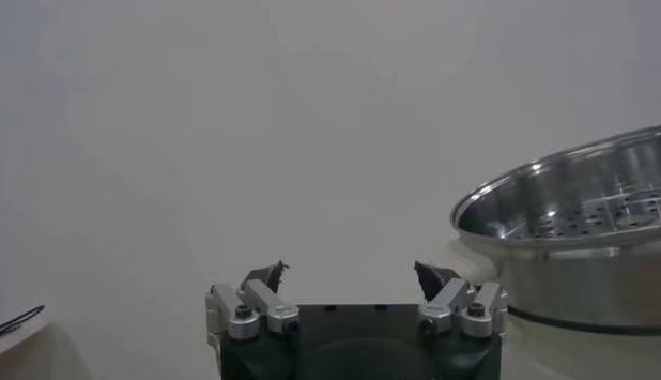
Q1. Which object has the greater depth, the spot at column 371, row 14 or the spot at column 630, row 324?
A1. The spot at column 371, row 14.

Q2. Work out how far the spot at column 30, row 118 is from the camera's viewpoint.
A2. 60cm.

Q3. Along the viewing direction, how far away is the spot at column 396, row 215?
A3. 64cm.

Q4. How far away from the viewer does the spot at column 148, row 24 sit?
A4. 59cm.

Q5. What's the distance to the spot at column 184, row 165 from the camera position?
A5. 61cm.

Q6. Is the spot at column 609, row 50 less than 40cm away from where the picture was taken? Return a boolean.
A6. False

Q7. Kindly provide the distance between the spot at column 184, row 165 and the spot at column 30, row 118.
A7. 27cm.

